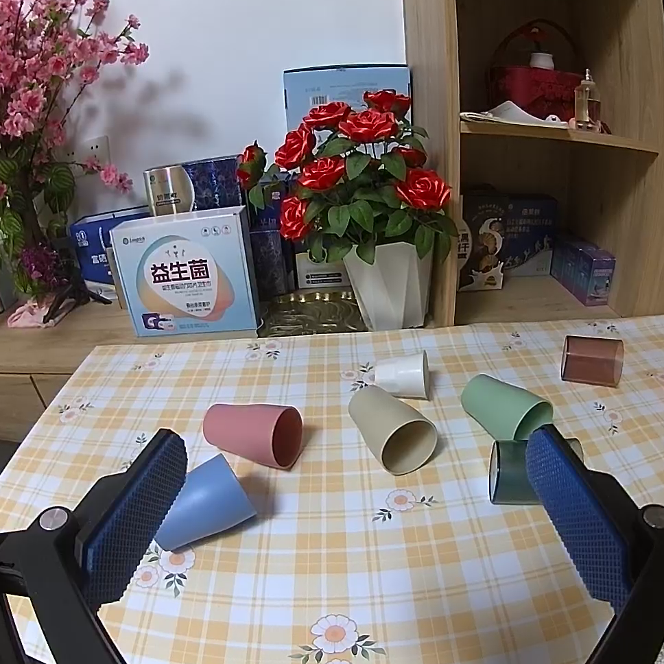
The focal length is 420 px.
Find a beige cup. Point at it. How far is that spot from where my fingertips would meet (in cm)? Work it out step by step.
Where the fingertips would meet: at (353, 418), depth ~ 13.1 cm
Beige cup: at (392, 423), depth ~ 42.6 cm
Ahead = object depth - fingertip depth = 42.6 - 13.1 = 29.5 cm
Right of the fingertips ~ 4.0 cm
Down from the fingertips ~ 8.5 cm
Total distance = sqrt(ahead**2 + right**2 + down**2) = sqrt(29.5**2 + 4.0**2 + 8.5**2) = 31.0 cm
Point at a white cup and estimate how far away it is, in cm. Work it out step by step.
Position in the image: (404, 377)
Opposite edges: (375, 375), (429, 375)
Span in pixels = 429 - 375 = 54 px
Actual span ~ 7.1 cm
Depth = focal length * actual span / span in pixels = 420 * 7.1 / 54 = 55.2 cm
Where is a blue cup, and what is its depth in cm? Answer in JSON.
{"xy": [213, 501], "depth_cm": 34.7}
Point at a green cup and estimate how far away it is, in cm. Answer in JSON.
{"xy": [503, 408], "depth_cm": 45.0}
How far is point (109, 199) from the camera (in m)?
0.968
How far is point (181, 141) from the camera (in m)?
0.920
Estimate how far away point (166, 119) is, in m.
0.893
